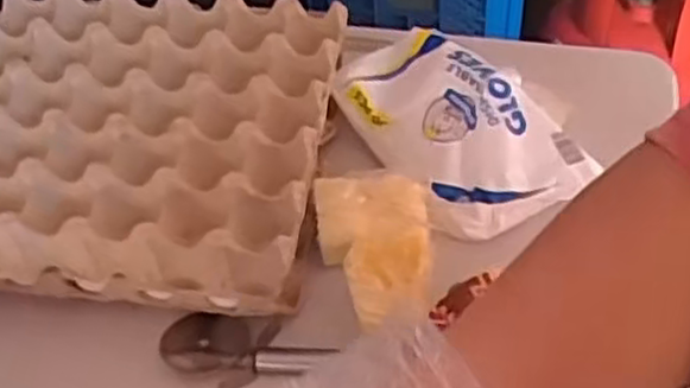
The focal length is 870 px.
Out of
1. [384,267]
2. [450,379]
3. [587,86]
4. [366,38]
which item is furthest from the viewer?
[366,38]

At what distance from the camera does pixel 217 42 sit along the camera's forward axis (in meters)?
0.713

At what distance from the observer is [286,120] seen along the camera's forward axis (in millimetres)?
699

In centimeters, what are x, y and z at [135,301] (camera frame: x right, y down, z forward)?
(-14.8, 7.8, 63.8)

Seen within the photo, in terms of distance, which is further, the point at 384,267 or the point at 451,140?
the point at 451,140

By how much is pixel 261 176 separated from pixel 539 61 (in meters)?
0.292

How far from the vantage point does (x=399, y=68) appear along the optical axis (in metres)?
0.769

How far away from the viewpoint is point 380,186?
674mm

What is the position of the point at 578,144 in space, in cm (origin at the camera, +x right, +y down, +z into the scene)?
(19.2, -4.1, 70.5)

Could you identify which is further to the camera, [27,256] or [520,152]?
[520,152]

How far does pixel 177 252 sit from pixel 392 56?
29.4 cm

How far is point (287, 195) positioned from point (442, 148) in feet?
0.489

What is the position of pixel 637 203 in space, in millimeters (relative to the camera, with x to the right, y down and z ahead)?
(115, 4, 336)

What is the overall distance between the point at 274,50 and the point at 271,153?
99mm

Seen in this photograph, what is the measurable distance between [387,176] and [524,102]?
0.131 m

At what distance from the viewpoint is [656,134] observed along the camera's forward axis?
35.7 cm

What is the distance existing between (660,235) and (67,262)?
428 mm

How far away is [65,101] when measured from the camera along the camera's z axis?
699 millimetres

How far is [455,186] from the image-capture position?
27.58 inches

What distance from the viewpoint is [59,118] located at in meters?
0.672

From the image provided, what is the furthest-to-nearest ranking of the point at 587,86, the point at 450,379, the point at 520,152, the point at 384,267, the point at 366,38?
the point at 366,38, the point at 587,86, the point at 520,152, the point at 384,267, the point at 450,379

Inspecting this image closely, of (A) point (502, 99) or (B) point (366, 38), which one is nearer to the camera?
(A) point (502, 99)

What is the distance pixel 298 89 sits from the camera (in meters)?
0.719
